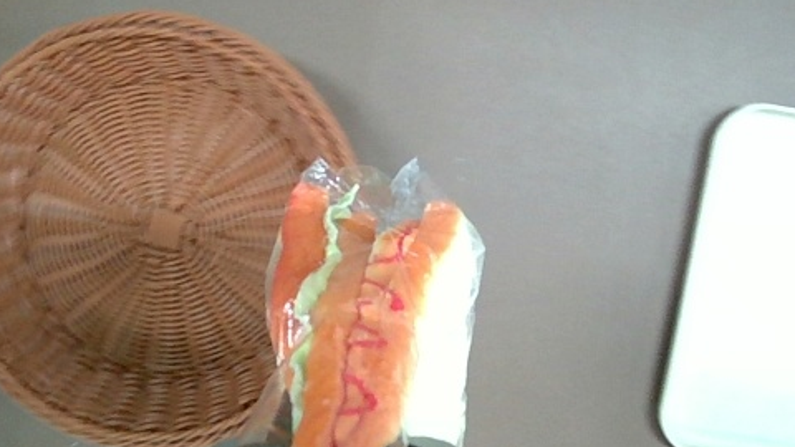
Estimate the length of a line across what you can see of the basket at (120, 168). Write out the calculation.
Actual span ≈ 28.5 cm
Edges: (46, 419), (200, 20)
Span in pixels = sqrt((200 - 46)^2 + (419 - 20)^2) = 428 px
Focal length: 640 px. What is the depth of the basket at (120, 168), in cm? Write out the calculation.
Depth = focal length * actual span / span in pixels = 640 * 28.5 / 428 = 42.6 cm
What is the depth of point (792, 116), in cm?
46.5
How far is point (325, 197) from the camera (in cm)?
19.6
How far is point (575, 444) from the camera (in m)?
0.488
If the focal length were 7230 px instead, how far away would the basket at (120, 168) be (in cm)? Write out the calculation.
Depth = focal length * actual span / span in pixels = 7230 * 28.5 / 428 = 481.4 cm
